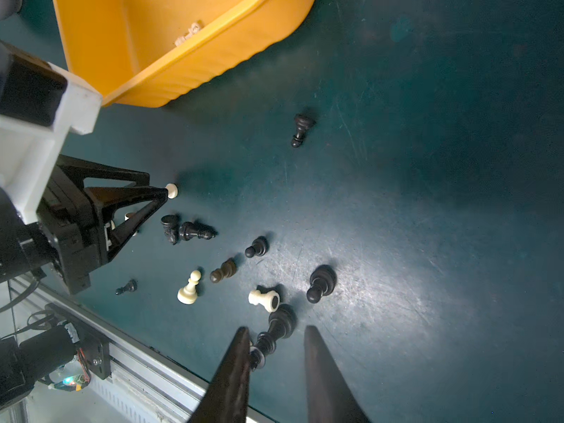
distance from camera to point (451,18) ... 6.0 inches
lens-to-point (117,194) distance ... 7.7 inches
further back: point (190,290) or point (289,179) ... point (190,290)
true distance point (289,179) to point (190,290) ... 6.5 inches
